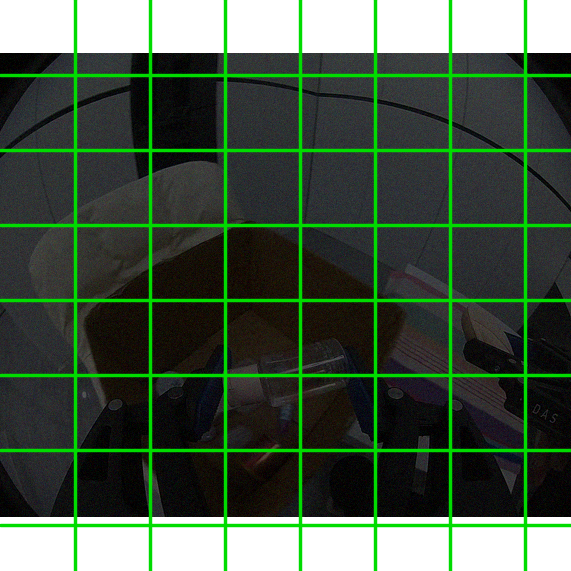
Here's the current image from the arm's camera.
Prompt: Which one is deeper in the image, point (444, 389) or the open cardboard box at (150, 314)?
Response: point (444, 389)

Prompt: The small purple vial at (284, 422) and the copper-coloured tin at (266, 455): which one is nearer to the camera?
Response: the copper-coloured tin

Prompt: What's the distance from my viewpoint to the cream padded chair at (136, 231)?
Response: 14.3 inches

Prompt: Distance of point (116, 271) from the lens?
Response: 13.8 inches

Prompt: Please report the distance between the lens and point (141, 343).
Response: 10.7 inches

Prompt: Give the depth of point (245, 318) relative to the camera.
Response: 18.3 inches

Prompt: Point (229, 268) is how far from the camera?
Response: 14.2 inches

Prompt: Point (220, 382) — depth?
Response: 3.8 inches

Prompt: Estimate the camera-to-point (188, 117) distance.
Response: 23.6 inches

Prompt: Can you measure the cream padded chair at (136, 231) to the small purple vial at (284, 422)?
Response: 17.9 inches

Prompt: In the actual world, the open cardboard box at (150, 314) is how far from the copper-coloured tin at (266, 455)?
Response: 9.9 inches

